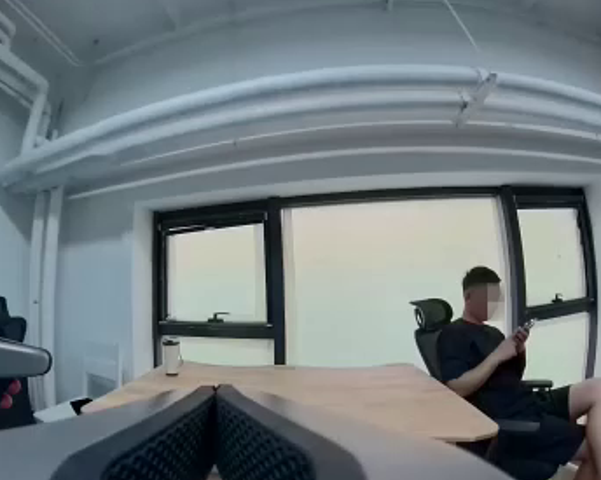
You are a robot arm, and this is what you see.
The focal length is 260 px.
Prompt: Tell me the distance between the camera and the spot at (102, 103). [cm]
Response: 151 cm

Prompt: Camera distance of the spot at (154, 238) in cm?
Response: 174 cm

Prompt: How far off is the spot at (84, 238) from whoever took this picture in cm?
Response: 147 cm

Prompt: Based on this photo, what's the distance between the spot at (144, 39) and the spot at (84, 238) in cm?
Response: 167 cm

